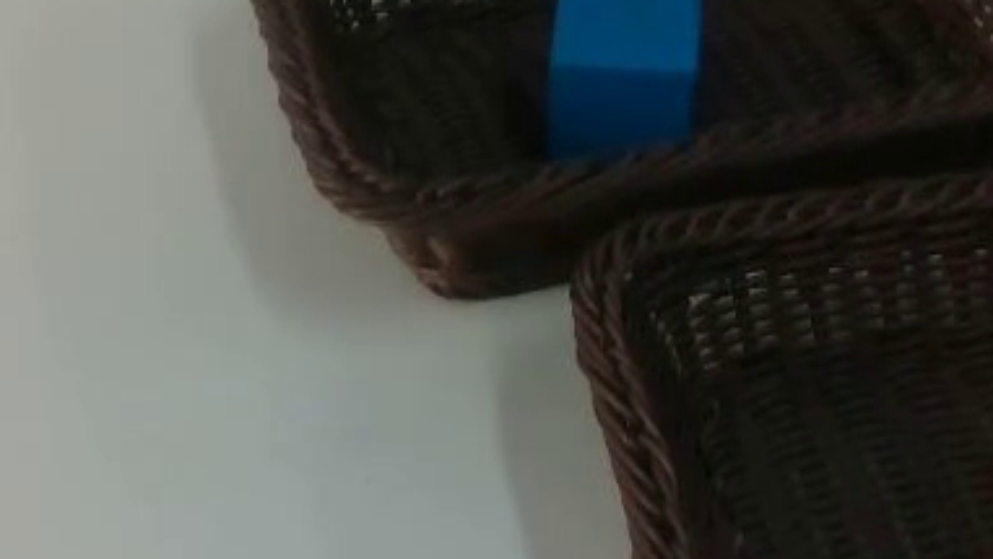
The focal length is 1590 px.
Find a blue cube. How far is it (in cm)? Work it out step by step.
Pixel: (625, 61)
Opposite edges: (546, 64), (696, 73)
Size in pixels = √((696 - 546)² + (73 - 64)²) = 150 px
True size ≈ 5.0 cm
Depth = focal length × true size / size in pixels = 1590 × 5.0 / 150 = 53.0 cm
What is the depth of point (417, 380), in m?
0.528
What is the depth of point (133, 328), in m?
0.544
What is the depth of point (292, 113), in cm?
50.9
